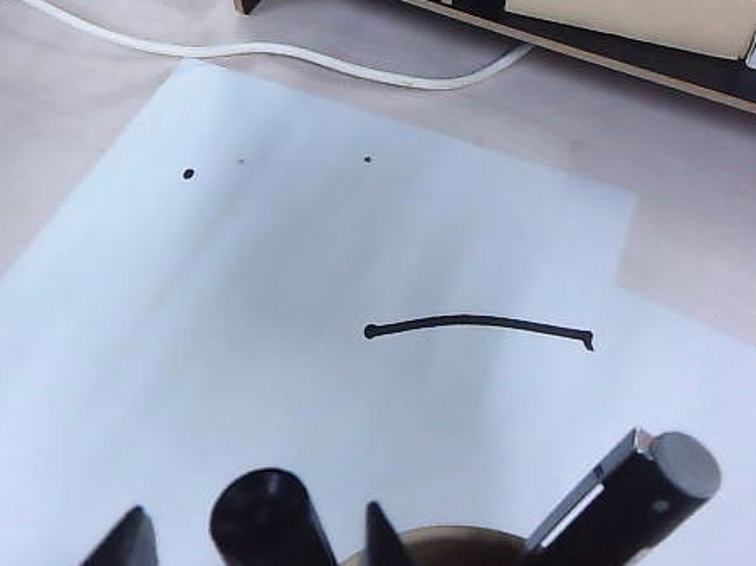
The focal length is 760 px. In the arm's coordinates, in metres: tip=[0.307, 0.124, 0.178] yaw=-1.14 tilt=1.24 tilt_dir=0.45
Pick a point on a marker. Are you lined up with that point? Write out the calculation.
Marker: pixel (276, 548)
Going straight down, the gripper lands at: (277, 553)
Error right in the image ≈ 0.000 m
Error up in the image ≈ 0.001 m
Image right, in the arm's axes = (cos(yaw), sin(yaw)) = (cos(-1.14), sin(-1.14)) = (0.418, -0.909)
Image up, in the arm's axes = (-sin(yaw), cos(yaw)) = (0.909, 0.418)
Move = error right × image right + error up × image up = 0.000 × (0.418, -0.909) + 0.001 × (0.909, 0.418) = (0.001, 0.000) m
New position = tip + move = (0.307, 0.124) + (0.001, 0.000) = (0.308, 0.124) m
Distance to move = √(0.001² + 0.000²) = 0.001 m
Lined up (within 0.02 m)? 0.001 < 0.02, so yes
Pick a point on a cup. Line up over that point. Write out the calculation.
Cup: pixel (459, 556)
Going straight down, the gripper lands at: (277, 553)
Error right in the image ≈ 0.030 m
Error up in the image ≈ 0.013 m
Image right, in the arm's axes = (cos(yaw), sin(yaw)) = (cos(-1.14), sin(-1.14)) = (0.418, -0.909)
Image up, in the arm's axes = (-sin(yaw), cos(yaw)) = (0.909, 0.418)
Move = error right × image right + error up × image up = 0.030 × (0.418, -0.909) + 0.013 × (0.909, 0.418) = (0.024, -0.022) m
New position = tip + move = (0.307, 0.124) + (0.024, -0.022) = (0.331, 0.102) m
Distance to move = √(0.024² + (-0.022)²) = 0.033 m
Lined up to begin with (within 0.02 m)? 0.033 ≥ 0.02, so no
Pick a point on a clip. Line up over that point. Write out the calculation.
Clip: pixel (610, 467)
Going straight down, the gripper lands at: (277, 553)
Error right in the image ≈ 0.051 m
Error up in the image ≈ 0.014 m
Image right, in the arm's axes = (cos(yaw), sin(yaw)) = (cos(-1.14), sin(-1.14)) = (0.418, -0.909)
Image up, in the arm's axes = (-sin(yaw), cos(yaw)) = (0.909, 0.418)
Move = error right × image right + error up × image up = 0.051 × (0.418, -0.909) + 0.014 × (0.909, 0.418) = (0.034, -0.041) m
New position = tip + move = (0.307, 0.124) + (0.034, -0.041) = (0.341, 0.083) m
Distance to move = √(0.034² + (-0.041)²) = 0.053 m
Lined up to begin with (within 0.02 m)? 0.053 ≥ 0.02, so no
